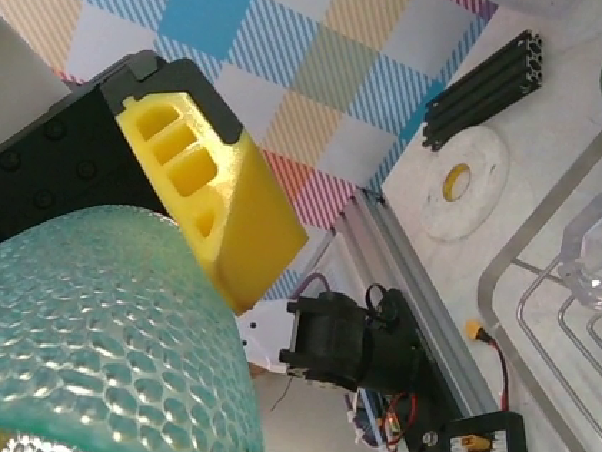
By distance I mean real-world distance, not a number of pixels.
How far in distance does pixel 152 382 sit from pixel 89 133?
117 millimetres

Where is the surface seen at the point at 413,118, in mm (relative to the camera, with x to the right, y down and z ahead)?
(151, -144, 788)

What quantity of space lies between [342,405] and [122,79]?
1.956 feet

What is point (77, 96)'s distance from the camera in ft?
0.529

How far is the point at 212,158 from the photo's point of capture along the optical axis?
0.129 metres

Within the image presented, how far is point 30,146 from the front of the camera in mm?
158

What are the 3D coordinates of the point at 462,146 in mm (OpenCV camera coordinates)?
(172, -84, 626)

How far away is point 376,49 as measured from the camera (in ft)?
2.385

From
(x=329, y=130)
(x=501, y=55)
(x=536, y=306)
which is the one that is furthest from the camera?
(x=329, y=130)

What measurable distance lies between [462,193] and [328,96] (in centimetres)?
23.8

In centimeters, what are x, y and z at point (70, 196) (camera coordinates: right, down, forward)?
(-7.1, -0.9, 17.0)

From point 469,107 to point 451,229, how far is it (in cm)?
13.3

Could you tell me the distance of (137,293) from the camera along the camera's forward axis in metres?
0.084

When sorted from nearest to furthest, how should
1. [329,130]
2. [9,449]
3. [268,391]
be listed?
[9,449], [329,130], [268,391]

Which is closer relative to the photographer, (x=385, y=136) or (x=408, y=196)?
(x=408, y=196)

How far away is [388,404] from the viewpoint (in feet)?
1.964

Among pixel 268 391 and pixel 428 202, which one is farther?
pixel 268 391

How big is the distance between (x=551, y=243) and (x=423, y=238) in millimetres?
179

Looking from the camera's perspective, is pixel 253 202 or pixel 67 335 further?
pixel 253 202

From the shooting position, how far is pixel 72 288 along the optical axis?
0.077 meters

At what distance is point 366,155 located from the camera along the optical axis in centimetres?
80.6

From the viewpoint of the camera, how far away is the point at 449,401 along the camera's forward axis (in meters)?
0.521
